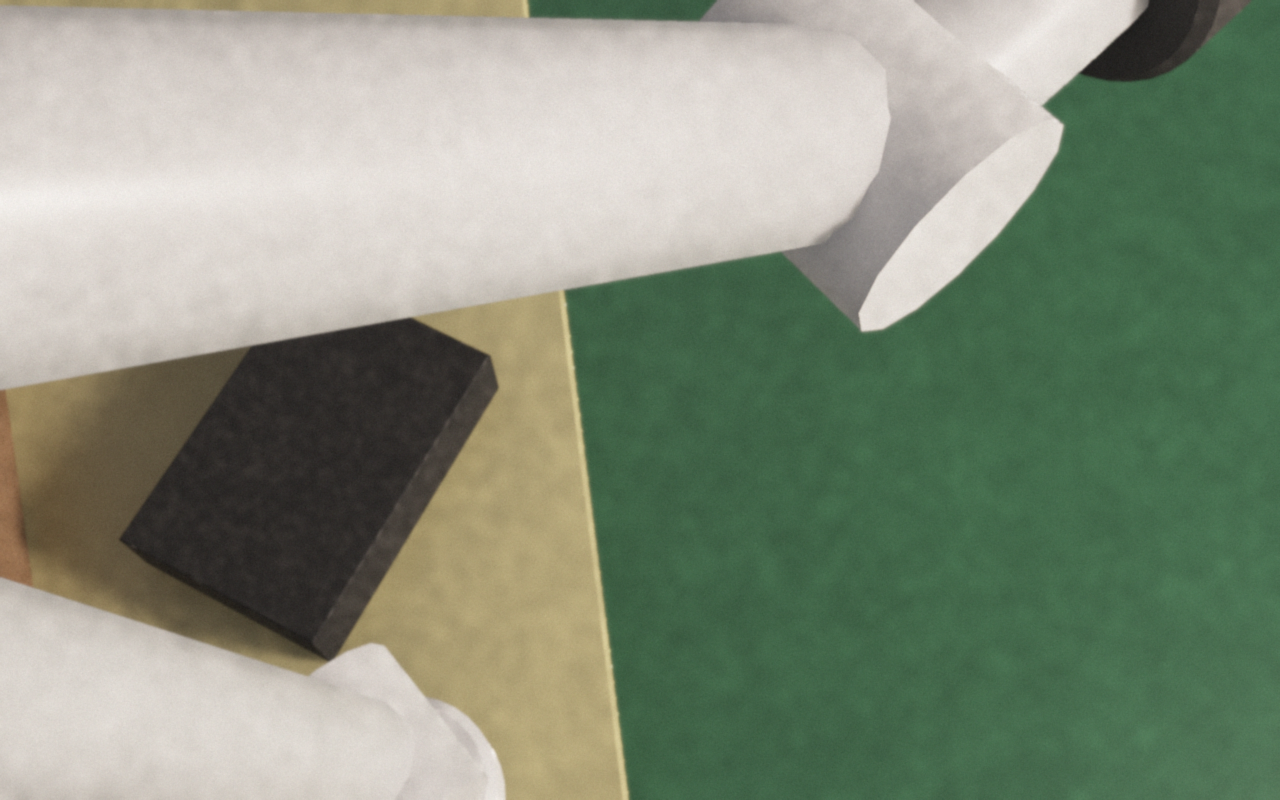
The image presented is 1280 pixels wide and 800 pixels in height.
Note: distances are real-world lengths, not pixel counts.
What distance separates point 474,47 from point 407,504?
1.361 feet

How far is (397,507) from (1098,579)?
824mm

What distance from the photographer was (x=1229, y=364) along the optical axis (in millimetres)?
1303

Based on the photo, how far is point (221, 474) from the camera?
58.4 centimetres

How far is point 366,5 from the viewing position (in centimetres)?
72.0

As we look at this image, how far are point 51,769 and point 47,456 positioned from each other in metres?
0.412

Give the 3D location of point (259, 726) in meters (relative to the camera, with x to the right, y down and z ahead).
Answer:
(-0.089, 0.076, 0.332)

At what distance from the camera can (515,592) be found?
0.601 meters

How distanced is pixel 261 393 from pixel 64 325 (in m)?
0.461

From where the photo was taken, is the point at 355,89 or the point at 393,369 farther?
the point at 393,369

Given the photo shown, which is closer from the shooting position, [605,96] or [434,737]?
[605,96]

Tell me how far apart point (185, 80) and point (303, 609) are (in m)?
0.432

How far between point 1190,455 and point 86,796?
1.165 metres

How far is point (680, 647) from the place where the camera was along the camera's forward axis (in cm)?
121.0

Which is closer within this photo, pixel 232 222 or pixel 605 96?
pixel 232 222

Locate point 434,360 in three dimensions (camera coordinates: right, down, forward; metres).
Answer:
(-0.087, -0.017, 0.603)

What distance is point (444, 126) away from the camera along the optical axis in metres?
0.180

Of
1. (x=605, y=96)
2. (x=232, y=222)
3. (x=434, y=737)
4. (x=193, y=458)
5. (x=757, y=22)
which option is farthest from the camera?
(x=193, y=458)

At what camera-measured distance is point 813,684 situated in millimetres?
1196

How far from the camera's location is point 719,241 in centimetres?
23.3

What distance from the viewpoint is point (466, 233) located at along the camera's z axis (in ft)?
0.607

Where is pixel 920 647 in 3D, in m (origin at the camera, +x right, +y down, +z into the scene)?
(0.238, 0.210, 1.207)

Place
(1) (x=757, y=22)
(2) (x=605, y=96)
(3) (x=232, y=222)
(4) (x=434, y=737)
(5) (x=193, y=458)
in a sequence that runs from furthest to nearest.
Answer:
(5) (x=193, y=458) → (4) (x=434, y=737) → (1) (x=757, y=22) → (2) (x=605, y=96) → (3) (x=232, y=222)
